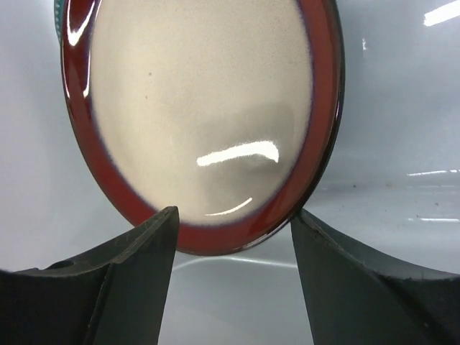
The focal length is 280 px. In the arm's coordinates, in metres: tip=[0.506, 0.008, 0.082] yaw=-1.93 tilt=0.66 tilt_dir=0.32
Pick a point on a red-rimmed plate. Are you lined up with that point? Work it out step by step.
Red-rimmed plate: at (205, 103)
Where the gripper would land if it went straight down: (245, 198)
Error right in the picture ≈ -0.031 m
Error up in the picture ≈ 0.050 m
Picture right, in the arm's axes = (cos(yaw), sin(yaw)) = (cos(-1.93), sin(-1.93)) = (-0.352, -0.936)
Picture up, in the arm's axes = (-sin(yaw), cos(yaw)) = (0.936, -0.352)
Move = error right × picture right + error up × picture up = -0.031 × (-0.352, -0.936) + 0.050 × (0.936, -0.352) = (0.058, 0.011) m
Goal = tip + move = (0.506, 0.008) + (0.058, 0.011) = (0.564, 0.019) m
Length of the move = √(0.058² + 0.011²) = 0.059 m
Lined up (within 0.02 m)? 0.059 ≥ 0.02, so no
